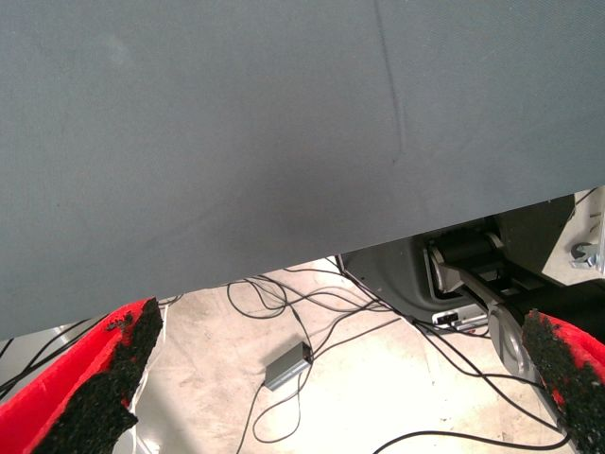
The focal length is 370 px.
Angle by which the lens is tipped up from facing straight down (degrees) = 25°
